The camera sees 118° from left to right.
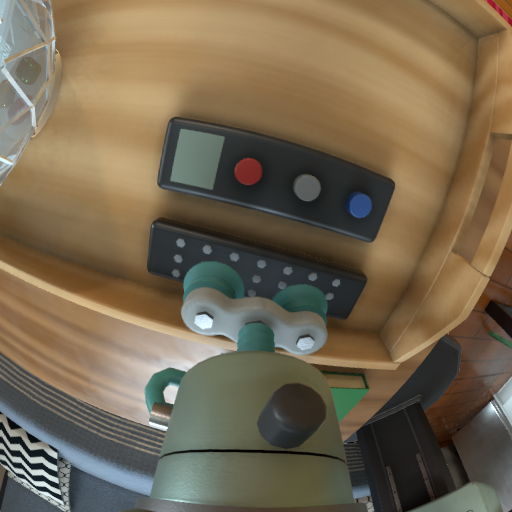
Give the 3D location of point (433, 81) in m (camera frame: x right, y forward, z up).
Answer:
(0.123, 0.110, 0.121)

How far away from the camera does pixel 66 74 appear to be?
108 millimetres

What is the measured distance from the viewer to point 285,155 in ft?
0.407

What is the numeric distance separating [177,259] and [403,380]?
0.287 meters

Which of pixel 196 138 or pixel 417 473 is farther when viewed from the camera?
pixel 417 473

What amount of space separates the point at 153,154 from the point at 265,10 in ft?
0.387

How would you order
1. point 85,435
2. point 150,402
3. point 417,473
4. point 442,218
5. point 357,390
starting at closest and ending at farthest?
point 150,402 < point 442,218 < point 357,390 < point 417,473 < point 85,435

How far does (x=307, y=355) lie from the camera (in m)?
0.157

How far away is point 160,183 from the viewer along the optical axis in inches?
5.16

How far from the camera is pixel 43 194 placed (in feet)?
0.479

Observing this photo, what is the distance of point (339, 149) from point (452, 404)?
196.4 centimetres

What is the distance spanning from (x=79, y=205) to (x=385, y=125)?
8.69 inches

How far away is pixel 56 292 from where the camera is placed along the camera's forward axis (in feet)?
0.463

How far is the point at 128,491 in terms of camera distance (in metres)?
0.667

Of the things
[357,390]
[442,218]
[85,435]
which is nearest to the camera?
[442,218]

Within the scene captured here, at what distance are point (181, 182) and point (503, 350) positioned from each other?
1.880 metres

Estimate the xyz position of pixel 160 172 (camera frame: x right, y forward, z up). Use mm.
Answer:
(-54, 129, 48)

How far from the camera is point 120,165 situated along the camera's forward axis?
0.460 ft

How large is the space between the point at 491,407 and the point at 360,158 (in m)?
2.497

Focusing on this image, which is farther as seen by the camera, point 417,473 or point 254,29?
point 417,473

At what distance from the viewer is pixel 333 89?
4.73 inches

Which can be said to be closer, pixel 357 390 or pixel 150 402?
pixel 150 402

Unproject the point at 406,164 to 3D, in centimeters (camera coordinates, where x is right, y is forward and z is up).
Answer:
(10.1, 13.7, 6.1)
